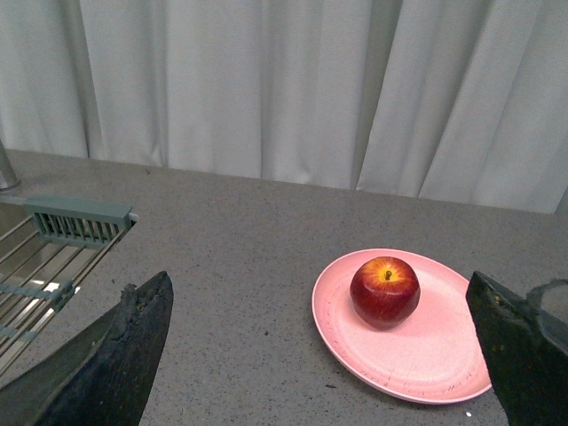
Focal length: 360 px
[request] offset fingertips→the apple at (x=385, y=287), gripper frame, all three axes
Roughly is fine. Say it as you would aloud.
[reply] ten centimetres right, twenty centimetres down and twenty-three centimetres forward
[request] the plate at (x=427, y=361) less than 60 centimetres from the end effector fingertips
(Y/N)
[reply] Y
